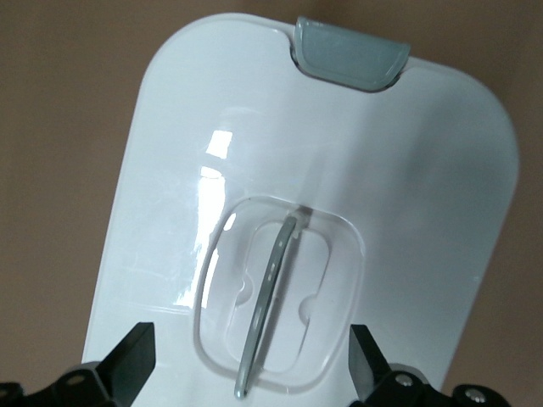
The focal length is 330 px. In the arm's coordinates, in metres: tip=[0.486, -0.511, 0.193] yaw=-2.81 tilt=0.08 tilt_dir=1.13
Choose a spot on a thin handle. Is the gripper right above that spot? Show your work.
Thin handle: at (285, 233)
Going straight down, the gripper lands at: (262, 290)
Offset right in the image ≈ 0.015 m
Offset up in the image ≈ 0.038 m
Image right, in the arm's axes = (cos(yaw), sin(yaw)) = (cos(-2.81), sin(-2.81)) = (-0.946, -0.326)
Image up, in the arm's axes = (-sin(yaw), cos(yaw)) = (0.326, -0.946)
Move = offset right × image right + offset up × image up = 0.015 × (-0.946, -0.326) + 0.038 × (0.326, -0.946) = (-0.002, -0.041) m
Goal = tip + move = (0.486, -0.511) + (-0.002, -0.041) = (0.484, -0.552) m
Distance to move = √((-0.002)² + (-0.041)²) = 0.041 m
Lined up (within 0.02 m)? 0.041 ≥ 0.02, so no
